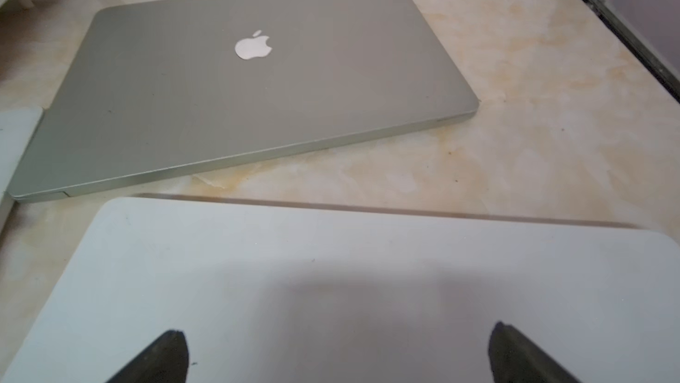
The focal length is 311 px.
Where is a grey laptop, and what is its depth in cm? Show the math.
Pixel: (250, 105)
Edge pixels: (46, 110), (436, 37)
Span in pixels = √((436 - 46)² + (110 - 37)²) = 397 px
Real span ≈ 31.4 cm
Depth = focal length · real span / span in pixels = 311 · 31.4 / 397 = 24.6 cm
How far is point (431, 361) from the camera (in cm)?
13.4
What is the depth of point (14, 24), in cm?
34.4
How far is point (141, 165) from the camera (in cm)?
20.2
